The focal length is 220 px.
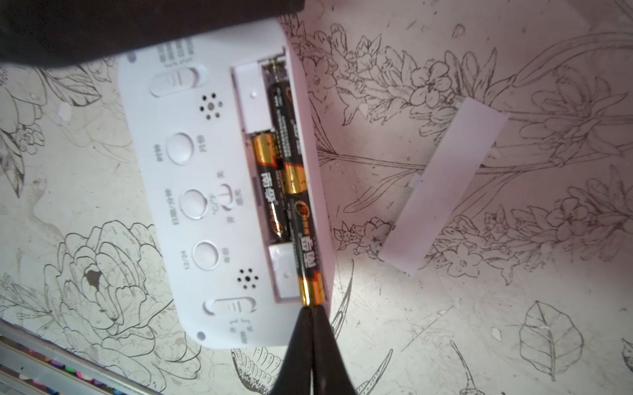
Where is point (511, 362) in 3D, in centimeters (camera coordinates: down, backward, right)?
(9.7, -13.7, 12.3)

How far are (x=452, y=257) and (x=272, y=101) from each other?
5.08 inches

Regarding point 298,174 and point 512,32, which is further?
point 512,32

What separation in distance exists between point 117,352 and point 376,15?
289 millimetres

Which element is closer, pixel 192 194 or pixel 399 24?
pixel 192 194

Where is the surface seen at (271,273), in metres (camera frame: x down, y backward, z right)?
(0.032, -0.097, -0.017)

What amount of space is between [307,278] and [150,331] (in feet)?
0.524

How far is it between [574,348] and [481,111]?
0.142m

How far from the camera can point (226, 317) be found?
0.103 m

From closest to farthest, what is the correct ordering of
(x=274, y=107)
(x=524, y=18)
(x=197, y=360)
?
(x=274, y=107), (x=524, y=18), (x=197, y=360)

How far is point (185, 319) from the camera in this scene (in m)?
0.107

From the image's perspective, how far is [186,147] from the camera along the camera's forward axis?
9.2 centimetres

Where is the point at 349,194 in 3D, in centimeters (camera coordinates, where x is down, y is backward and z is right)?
(0.0, -13.5, 2.3)

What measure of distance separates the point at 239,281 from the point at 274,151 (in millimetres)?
56

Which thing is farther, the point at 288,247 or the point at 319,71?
the point at 319,71

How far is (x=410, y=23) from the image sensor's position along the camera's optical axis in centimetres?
11.7

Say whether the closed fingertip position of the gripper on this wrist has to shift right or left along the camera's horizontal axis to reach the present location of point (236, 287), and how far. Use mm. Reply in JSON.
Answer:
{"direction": "left", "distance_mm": 34}

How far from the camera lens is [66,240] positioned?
16.9 cm

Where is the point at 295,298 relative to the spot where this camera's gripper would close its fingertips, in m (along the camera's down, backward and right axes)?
(-0.007, -0.003, -0.007)

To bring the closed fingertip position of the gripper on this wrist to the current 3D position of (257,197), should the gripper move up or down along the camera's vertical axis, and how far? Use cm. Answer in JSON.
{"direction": "up", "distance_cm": 4.9}

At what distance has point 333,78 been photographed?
126 millimetres

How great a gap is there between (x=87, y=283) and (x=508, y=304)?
0.294 meters

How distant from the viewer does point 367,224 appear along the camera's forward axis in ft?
0.446

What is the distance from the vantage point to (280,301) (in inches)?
3.92

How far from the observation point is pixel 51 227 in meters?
0.169

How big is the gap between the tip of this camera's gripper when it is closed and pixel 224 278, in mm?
42

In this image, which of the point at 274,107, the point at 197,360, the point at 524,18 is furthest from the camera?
the point at 197,360
